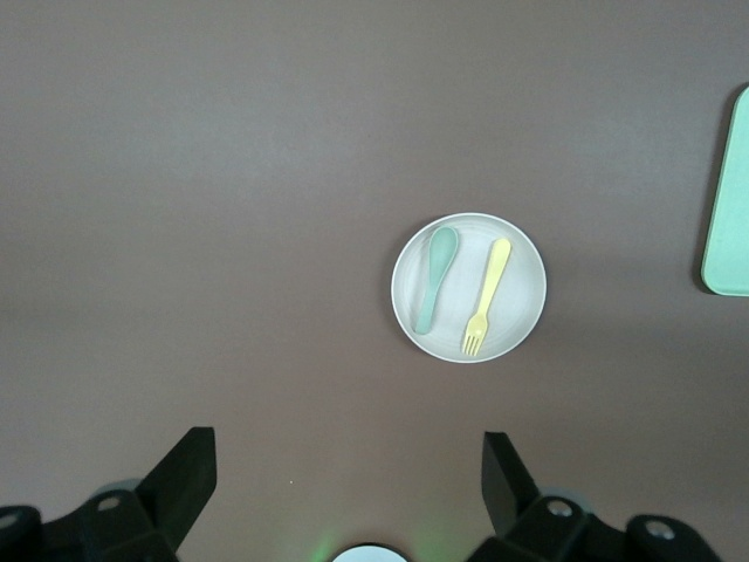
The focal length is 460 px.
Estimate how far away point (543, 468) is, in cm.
65.2
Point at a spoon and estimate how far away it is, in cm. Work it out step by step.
Position in the image: (442, 245)
Edges: (428, 331), (446, 227)
Span in the image = sqrt((446 - 428)^2 + (331 - 227)^2) = 106 px
True span ≈ 14.0 cm
Depth = focal length * true span / span in the image = 460 * 14.0 / 106 = 60.8 cm
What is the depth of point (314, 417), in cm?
65.4
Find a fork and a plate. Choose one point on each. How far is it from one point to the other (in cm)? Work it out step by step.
Fork: at (476, 327), depth ≈ 60.7 cm
Plate: at (519, 301), depth ≈ 60.5 cm
Offset in the image plane ≈ 6.6 cm
Depth offset = 60.7 - 60.5 = 0.2 cm
Total distance = sqrt(offset in the image plane^2 + depth offset^2) = sqrt(6.6^2 + 0.2^2) = 6.6 cm
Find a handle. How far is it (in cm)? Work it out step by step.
Position in the image: (500, 248)
Edges: (484, 314), (503, 239)
Span in the image = sqrt((503 - 484)^2 + (314 - 239)^2) = 77 px
True span ≈ 10.1 cm
Depth = focal length * true span / span in the image = 460 * 10.1 / 77 = 60.3 cm
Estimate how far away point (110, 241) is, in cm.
61.8
